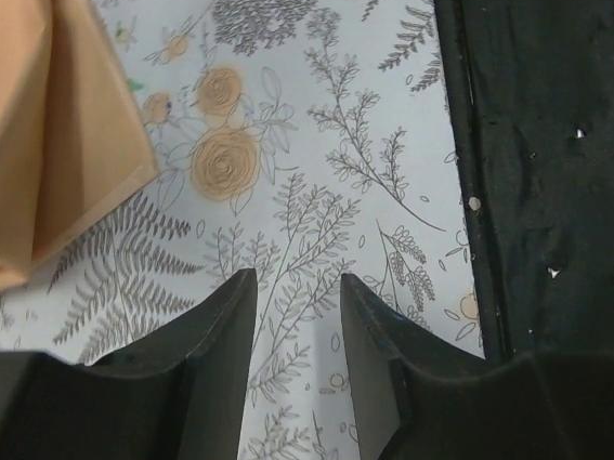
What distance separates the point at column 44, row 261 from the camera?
24.6 cm
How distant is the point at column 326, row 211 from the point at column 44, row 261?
17.2 cm
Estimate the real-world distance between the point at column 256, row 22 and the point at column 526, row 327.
20.0 cm
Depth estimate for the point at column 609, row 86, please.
17.6 cm
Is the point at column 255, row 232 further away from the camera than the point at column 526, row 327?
yes
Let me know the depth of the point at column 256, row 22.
22.9 cm
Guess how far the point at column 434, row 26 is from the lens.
20.0 cm
